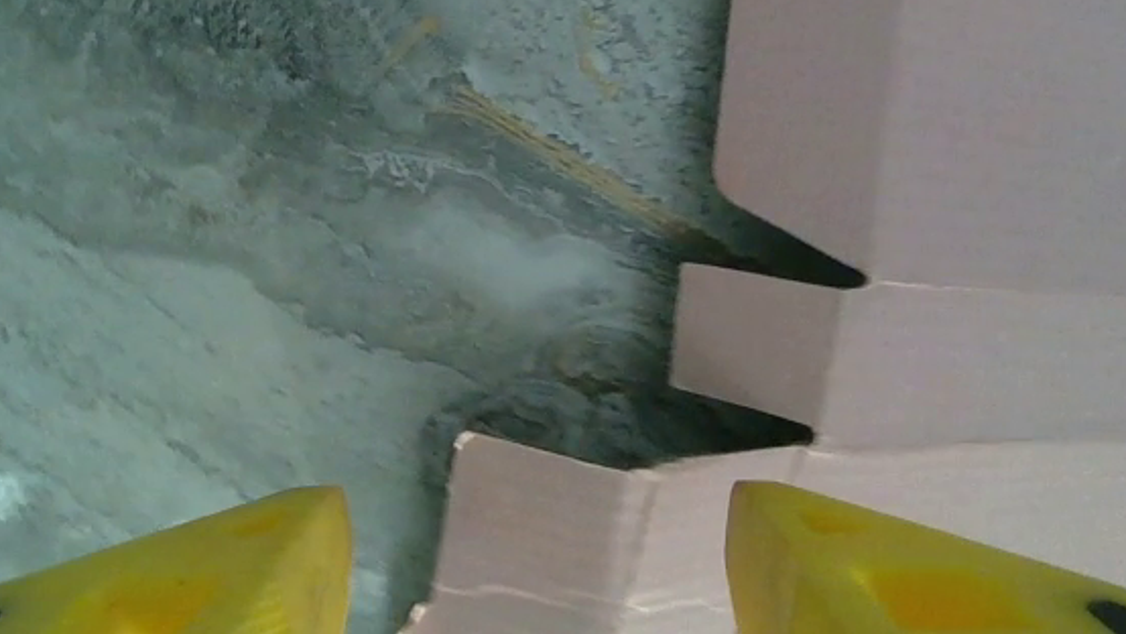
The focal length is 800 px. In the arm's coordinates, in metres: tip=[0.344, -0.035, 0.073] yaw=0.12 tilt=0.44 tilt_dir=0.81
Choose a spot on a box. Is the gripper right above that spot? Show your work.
Box: at (946, 80)
Spot straight below the gripper: (430, 372)
Offset right in the image ~ 0.090 m
Offset up in the image ~ 0.052 m
Image right, in the arm's axes = (cos(yaw), sin(yaw)) = (cos(0.12), sin(0.12)) = (0.993, 0.120)
Image up, in the arm's axes = (-sin(yaw), cos(yaw)) = (-0.120, 0.993)
Move = offset right * image right + offset up * image up = 0.090 * (0.993, 0.120) + 0.052 * (-0.120, 0.993) = (0.083, 0.062) m
Target = tip + move = (0.344, -0.035) + (0.083, 0.062) = (0.427, 0.027) m
Distance to move = sqrt(0.083**2 + 0.062**2) = 0.104 m
Lined up (within 0.02 m)? 0.104 >= 0.02, so no
